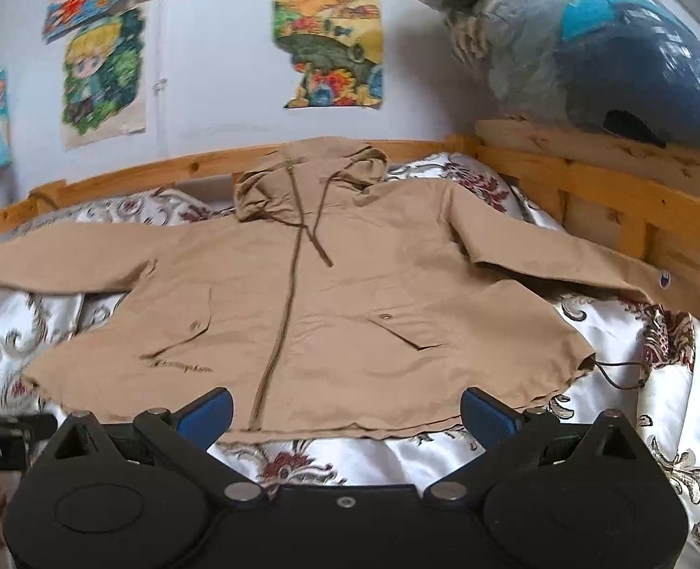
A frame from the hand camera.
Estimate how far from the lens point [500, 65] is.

48.4cm

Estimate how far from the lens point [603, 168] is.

38.9cm

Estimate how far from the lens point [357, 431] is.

25.3cm

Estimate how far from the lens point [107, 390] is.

28.9cm

